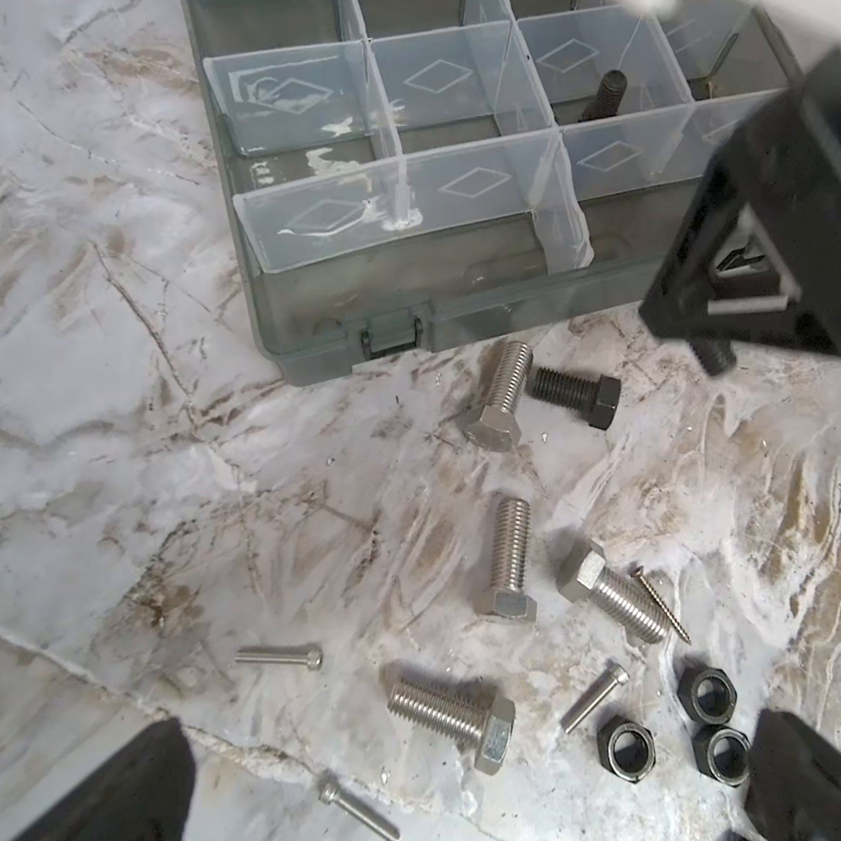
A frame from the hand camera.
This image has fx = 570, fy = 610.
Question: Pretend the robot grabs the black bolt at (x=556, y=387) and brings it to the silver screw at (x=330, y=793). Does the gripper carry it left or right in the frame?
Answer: left

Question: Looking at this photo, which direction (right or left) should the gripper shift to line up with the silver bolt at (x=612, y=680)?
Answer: right

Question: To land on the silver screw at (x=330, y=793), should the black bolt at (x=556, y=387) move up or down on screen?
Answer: down

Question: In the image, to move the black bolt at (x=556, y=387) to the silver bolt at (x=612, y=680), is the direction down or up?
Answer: down

